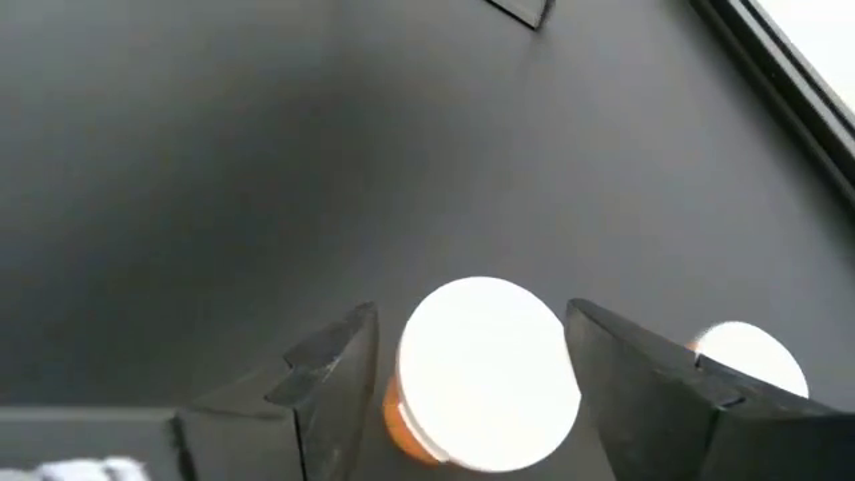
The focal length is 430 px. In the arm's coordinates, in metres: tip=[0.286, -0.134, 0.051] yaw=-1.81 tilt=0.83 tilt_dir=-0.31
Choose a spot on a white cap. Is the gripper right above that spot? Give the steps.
White cap: at (490, 396)
Spot straight below the gripper: (469, 318)
Error right in the picture ≈ 0.005 m
Error up in the picture ≈ -0.018 m
Picture right, in the arm's axes = (cos(yaw), sin(yaw)) = (cos(-1.81), sin(-1.81)) = (-0.237, -0.972)
Picture up, in the arm's axes = (-sin(yaw), cos(yaw)) = (0.972, -0.237)
Move = error right * picture right + error up * picture up = 0.005 * (-0.237, -0.972) + (-0.018) * (0.972, -0.237) = (-0.019, -0.001) m
New position = tip + move = (0.286, -0.134) + (-0.019, -0.001) = (0.267, -0.135) m
Length of the move = sqrt((-0.019)^2 + (-0.001)^2) = 0.019 m
Lined up (within 0.02 m)? 0.019 < 0.02, so yes
